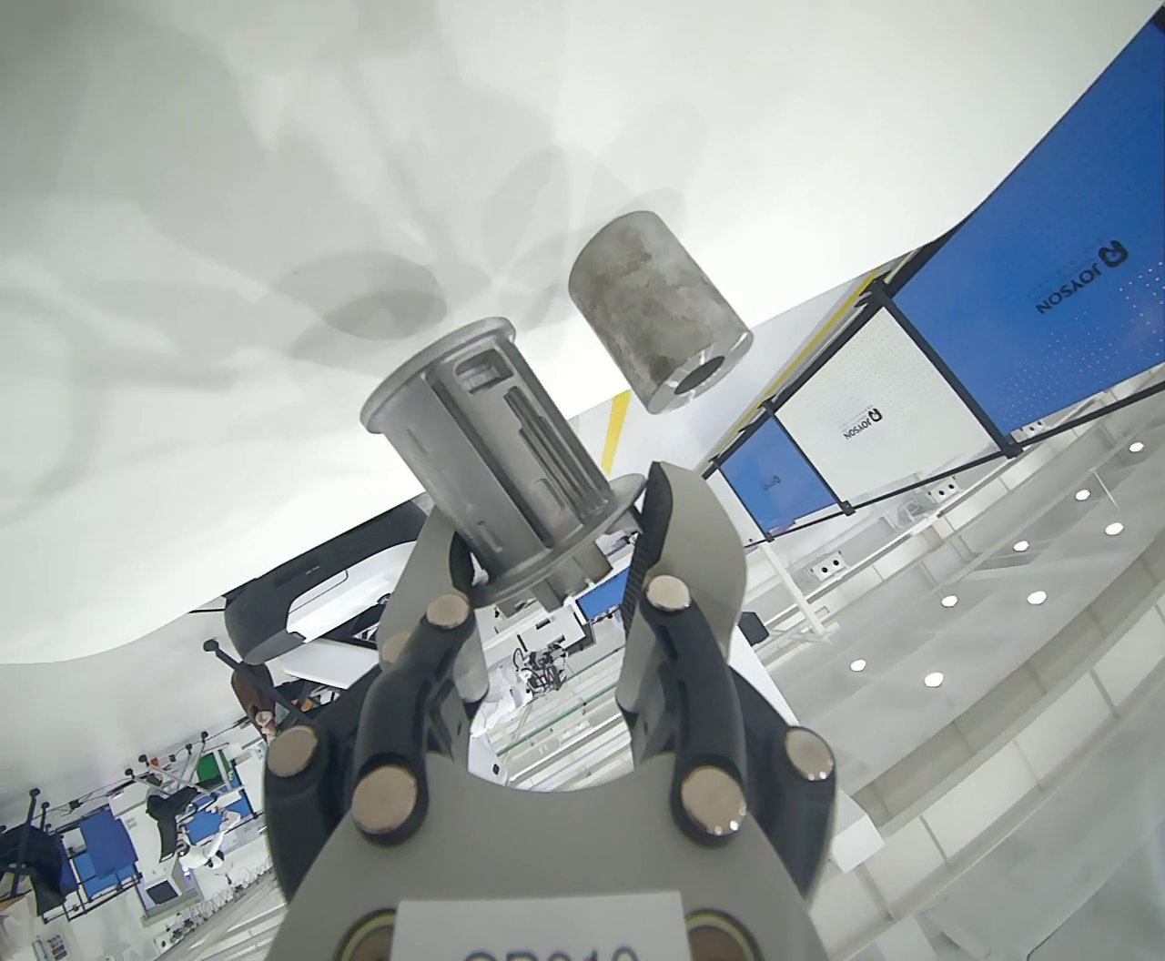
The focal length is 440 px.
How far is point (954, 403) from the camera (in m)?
2.247
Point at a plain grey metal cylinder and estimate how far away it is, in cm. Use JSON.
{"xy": [657, 310], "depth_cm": 12.8}
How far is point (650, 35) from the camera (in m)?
0.084
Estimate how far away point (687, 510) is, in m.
0.103
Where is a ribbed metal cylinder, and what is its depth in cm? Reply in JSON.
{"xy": [486, 456], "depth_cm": 9.4}
